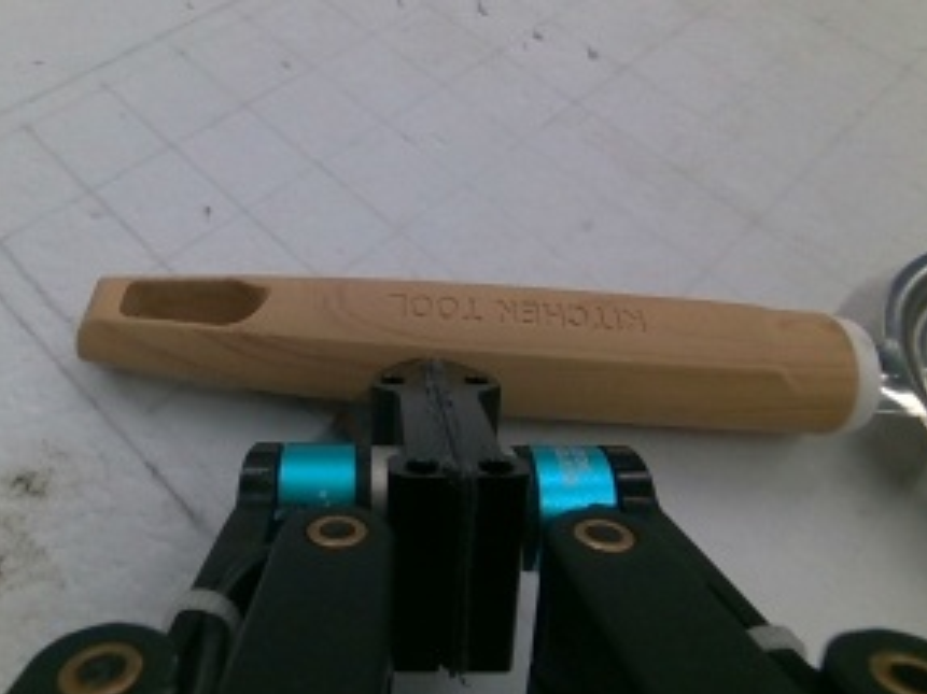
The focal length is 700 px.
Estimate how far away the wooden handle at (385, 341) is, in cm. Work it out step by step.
Actual span ≈ 12.5 cm
Opposite edges: (86, 319), (869, 377)
Apparent span = √((869 − 86)² + (377 − 319)²) = 785 px
Depth = focal length × actual span / apparent span = 700 × 12.5 / 785 = 11.1 cm
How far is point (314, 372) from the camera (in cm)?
10.0
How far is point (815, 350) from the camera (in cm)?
11.1
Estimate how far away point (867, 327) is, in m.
0.135
